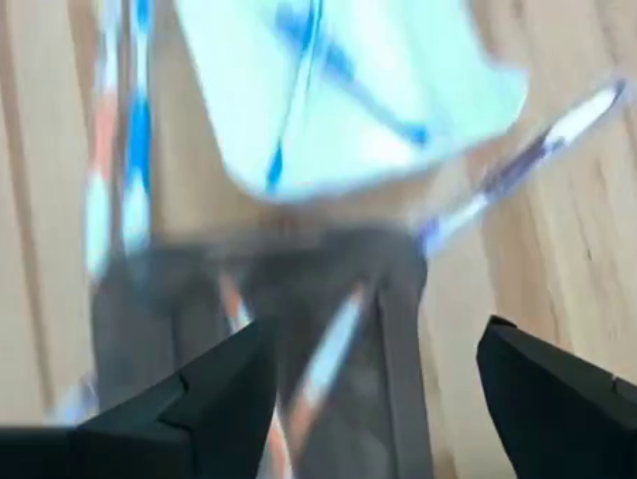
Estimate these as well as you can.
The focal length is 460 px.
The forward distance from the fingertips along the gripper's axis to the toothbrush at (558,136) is 20.1 cm.
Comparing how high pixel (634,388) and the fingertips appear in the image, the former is lower.
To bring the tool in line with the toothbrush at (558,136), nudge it right.
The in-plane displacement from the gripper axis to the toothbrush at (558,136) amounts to 12.9 cm right and 2.6 cm up.
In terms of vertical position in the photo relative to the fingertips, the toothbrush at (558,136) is further up.
